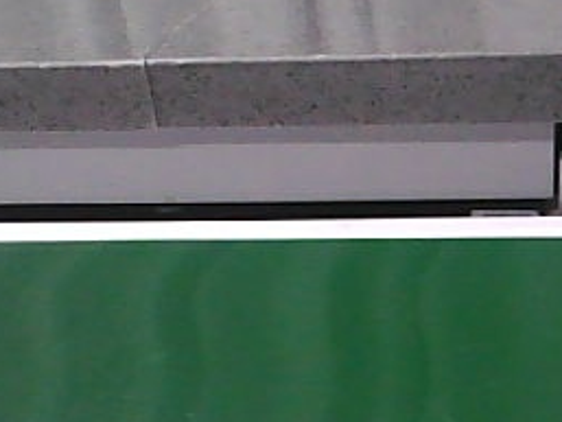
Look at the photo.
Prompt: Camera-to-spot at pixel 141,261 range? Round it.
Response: Approximately 44 cm.

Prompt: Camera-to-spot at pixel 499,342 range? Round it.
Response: Approximately 35 cm.

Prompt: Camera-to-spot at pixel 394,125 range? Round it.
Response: Approximately 60 cm.

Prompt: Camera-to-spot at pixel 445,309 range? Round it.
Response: Approximately 38 cm.

